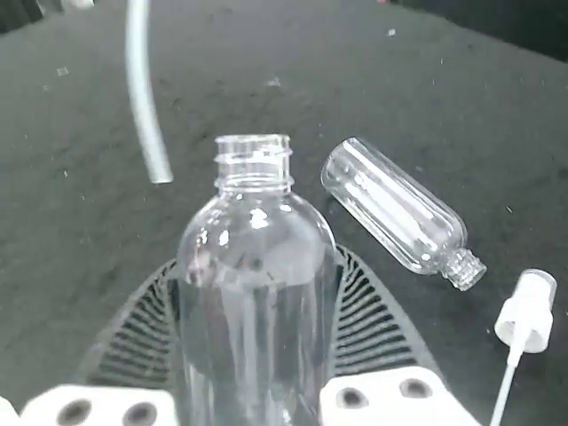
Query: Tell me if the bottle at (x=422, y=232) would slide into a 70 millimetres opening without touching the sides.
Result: Yes.
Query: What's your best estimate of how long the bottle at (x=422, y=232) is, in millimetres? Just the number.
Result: 113
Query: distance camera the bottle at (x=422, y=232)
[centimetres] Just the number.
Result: 22.5
